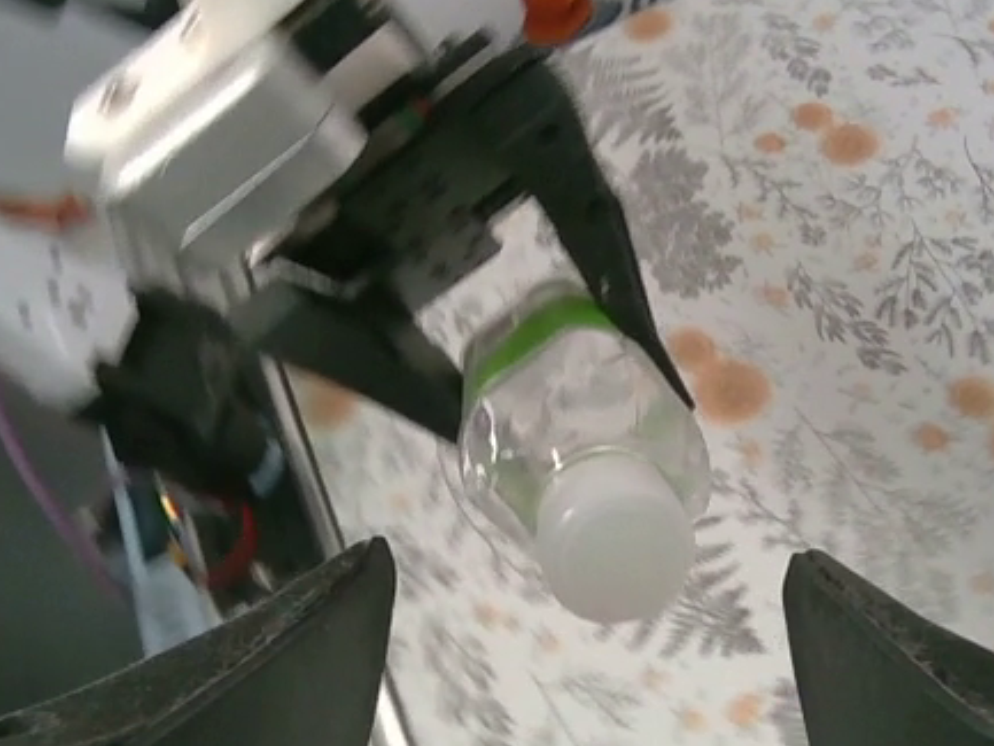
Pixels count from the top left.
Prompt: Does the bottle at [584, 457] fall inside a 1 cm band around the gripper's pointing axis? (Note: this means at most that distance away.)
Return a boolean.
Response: false

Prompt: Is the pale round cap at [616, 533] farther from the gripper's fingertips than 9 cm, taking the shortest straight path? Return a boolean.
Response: false

